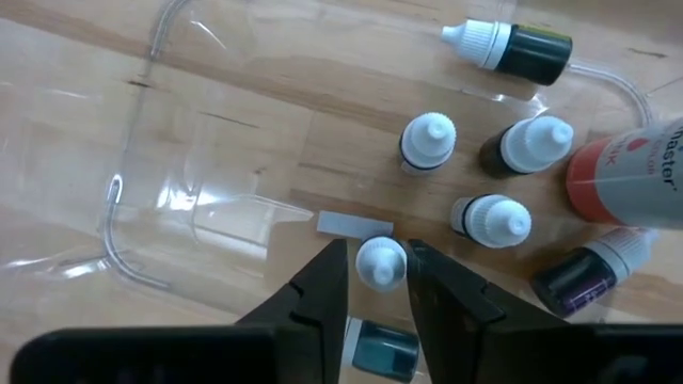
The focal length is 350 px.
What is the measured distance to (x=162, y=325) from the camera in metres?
0.162

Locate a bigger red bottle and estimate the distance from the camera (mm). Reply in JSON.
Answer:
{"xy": [630, 175], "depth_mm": 107}

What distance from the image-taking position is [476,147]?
5.97 inches

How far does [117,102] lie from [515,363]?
7.61 inches

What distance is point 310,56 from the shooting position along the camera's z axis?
6.28 inches

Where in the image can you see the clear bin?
(160,203)

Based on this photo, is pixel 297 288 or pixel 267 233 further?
pixel 267 233

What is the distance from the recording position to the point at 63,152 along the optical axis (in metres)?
0.169

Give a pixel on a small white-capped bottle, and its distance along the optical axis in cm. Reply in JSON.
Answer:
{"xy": [380, 262], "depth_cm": 10.6}

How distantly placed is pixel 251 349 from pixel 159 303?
15.5 centimetres

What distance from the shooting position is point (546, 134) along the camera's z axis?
10.7cm

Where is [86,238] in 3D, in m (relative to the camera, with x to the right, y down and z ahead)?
(-0.128, 0.022, 0.167)

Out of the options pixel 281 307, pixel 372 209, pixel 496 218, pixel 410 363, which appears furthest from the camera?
pixel 372 209

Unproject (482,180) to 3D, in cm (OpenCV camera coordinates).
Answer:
(5.9, -0.5, 15.1)

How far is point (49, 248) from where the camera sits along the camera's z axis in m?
0.169

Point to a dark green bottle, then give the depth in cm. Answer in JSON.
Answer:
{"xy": [512, 47], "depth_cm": 13.3}

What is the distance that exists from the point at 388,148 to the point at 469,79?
4.7 cm

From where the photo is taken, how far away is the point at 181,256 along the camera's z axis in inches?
6.39

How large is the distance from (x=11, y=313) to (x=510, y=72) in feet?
0.847

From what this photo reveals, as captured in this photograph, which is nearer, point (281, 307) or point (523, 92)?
point (281, 307)

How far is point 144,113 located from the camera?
0.545 ft
